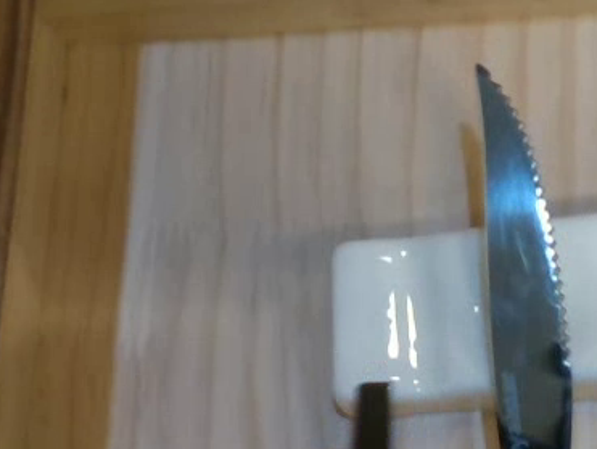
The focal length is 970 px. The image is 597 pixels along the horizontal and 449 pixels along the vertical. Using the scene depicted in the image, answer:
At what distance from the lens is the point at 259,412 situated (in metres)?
0.27

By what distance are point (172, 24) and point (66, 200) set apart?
6.2 cm

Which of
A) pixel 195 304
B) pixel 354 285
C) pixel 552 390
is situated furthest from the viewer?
pixel 195 304

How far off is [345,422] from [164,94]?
11.5 cm

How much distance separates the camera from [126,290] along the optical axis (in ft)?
0.95

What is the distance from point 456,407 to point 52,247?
0.428 feet

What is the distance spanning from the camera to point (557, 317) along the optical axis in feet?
0.76

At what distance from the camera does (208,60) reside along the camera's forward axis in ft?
0.99

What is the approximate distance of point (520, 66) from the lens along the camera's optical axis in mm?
279

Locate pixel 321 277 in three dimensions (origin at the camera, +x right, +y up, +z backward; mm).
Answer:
(6, -15, -277)

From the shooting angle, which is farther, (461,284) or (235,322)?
(235,322)

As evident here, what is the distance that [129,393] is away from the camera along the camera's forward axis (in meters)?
0.28

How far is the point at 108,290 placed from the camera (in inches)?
11.43

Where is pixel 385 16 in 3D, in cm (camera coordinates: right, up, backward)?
(2.5, 6.0, -28.3)

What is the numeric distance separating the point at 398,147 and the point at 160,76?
0.08 m

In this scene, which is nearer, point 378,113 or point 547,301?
point 547,301

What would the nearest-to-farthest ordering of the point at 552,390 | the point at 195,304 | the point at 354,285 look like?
1. the point at 552,390
2. the point at 354,285
3. the point at 195,304

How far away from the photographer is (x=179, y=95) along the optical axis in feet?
0.99

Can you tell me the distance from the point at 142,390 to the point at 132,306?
2.5 cm

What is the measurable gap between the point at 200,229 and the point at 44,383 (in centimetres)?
6.3

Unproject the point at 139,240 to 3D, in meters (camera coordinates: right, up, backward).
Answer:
(-0.047, -0.005, -0.293)

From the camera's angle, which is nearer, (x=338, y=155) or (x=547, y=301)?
(x=547, y=301)

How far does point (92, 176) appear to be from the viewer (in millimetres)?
300
